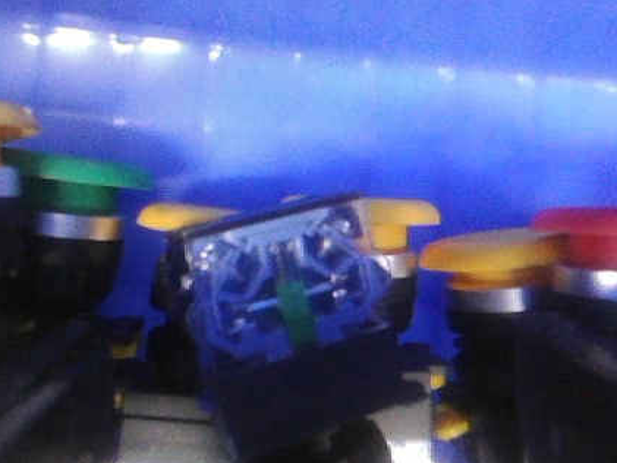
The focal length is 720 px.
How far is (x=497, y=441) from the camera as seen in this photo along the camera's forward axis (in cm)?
15.9

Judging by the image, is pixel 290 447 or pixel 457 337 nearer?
pixel 290 447

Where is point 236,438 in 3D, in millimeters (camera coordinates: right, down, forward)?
(-12, 34, 121)

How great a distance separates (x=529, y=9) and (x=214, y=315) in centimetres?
12.6

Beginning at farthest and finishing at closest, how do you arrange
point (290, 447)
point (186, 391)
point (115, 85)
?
point (115, 85), point (186, 391), point (290, 447)

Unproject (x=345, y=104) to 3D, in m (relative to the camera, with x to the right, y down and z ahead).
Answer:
(0.010, -0.033, 0.187)

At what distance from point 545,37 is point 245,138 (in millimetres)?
85

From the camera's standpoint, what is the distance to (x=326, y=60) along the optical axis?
0.614ft

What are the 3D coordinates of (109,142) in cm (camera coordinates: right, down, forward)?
(-5.0, -2.2, 18.1)

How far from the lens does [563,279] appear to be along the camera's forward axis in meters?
0.144

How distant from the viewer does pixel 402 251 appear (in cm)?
16.0

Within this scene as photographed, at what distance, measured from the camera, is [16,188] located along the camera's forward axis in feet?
0.440

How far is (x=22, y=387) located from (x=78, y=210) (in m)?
0.070

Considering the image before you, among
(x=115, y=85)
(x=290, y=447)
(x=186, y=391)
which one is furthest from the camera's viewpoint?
(x=115, y=85)

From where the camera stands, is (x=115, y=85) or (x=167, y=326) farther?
(x=115, y=85)

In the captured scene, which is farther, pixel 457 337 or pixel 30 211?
pixel 457 337

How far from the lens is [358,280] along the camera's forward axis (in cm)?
12.6

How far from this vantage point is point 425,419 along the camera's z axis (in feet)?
0.524

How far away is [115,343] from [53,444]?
0.220 feet

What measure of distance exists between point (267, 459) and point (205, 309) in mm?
30

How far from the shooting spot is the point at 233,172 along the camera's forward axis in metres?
0.183

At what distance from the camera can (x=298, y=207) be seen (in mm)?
123

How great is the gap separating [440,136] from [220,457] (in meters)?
0.096
